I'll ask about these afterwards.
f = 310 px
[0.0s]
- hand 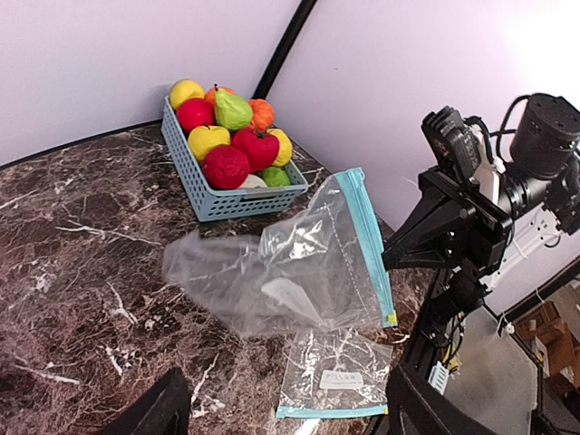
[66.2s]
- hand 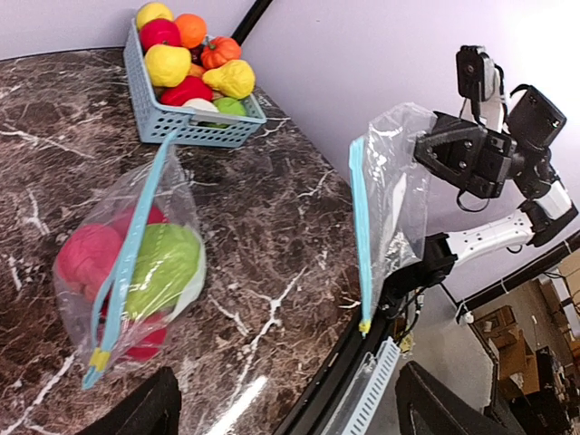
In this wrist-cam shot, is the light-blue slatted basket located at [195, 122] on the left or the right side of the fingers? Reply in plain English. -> Left, that's it.
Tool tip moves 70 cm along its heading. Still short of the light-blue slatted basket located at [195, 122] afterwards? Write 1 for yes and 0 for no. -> 0
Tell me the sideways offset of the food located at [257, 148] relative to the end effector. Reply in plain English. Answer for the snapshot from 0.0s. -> For the food located at [257, 148]: 4.5 cm left.
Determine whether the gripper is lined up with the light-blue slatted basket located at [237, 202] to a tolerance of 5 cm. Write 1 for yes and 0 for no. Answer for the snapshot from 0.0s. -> 0
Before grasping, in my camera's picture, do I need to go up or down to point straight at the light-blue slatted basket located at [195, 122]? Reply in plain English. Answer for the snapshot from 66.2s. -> Nudge it up.
